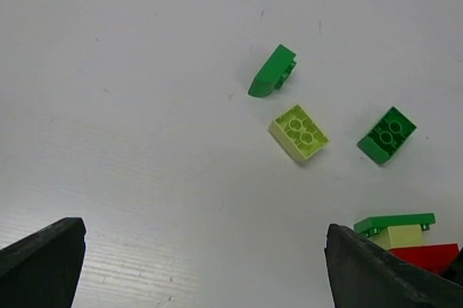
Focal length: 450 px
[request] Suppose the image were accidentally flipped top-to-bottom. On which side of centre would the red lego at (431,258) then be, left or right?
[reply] right
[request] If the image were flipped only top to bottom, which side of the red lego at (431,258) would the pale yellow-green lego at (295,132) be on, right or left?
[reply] left
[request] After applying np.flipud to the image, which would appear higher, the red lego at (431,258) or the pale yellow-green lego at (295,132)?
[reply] the red lego
